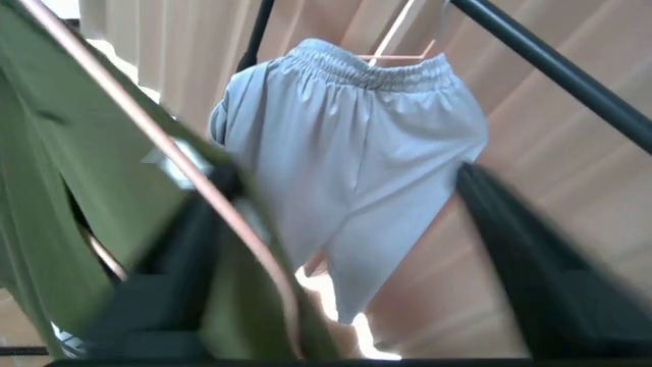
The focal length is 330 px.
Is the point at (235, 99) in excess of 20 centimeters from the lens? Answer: yes
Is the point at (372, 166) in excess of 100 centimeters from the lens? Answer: no
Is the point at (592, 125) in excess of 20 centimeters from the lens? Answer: yes
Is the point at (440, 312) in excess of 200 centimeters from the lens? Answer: no
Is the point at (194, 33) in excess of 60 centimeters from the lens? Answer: yes
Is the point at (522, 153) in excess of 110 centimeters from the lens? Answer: no
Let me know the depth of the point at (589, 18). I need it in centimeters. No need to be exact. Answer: It's about 50 centimeters away.
